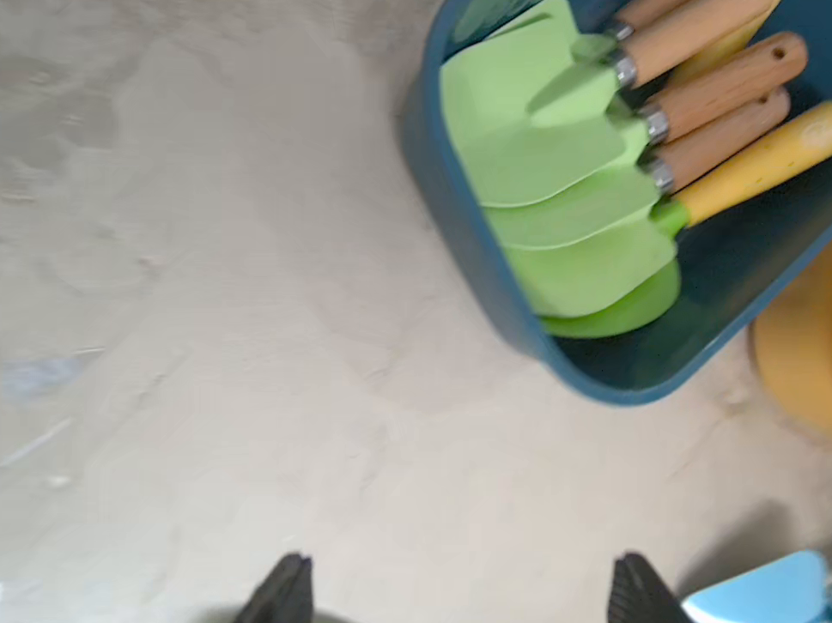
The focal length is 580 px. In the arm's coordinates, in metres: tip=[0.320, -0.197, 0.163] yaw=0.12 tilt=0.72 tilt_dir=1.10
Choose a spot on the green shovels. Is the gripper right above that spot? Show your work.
Green shovels: pixel (537, 129)
Where the gripper would land: (309, 431)
Error right in the picture ≈ 0.094 m
Error up in the picture ≈ 0.122 m
Picture right, in the arm's axes = (cos(yaw), sin(yaw)) = (cos(0.12), sin(0.12)) = (0.993, 0.120)
Picture up, in the arm's axes = (-sin(yaw), cos(yaw)) = (-0.120, 0.993)
Move = error right * picture right + error up * picture up = 0.094 * (0.993, 0.120) + 0.122 * (-0.120, 0.993) = (0.079, 0.132) m
Target = tip + move = (0.320, -0.197) + (0.079, 0.132) = (0.399, -0.065) m
Distance to move = sqrt(0.079^2 + 0.132^2) = 0.154 m
Lined up (within 0.02 m)? 0.154 >= 0.02, so no
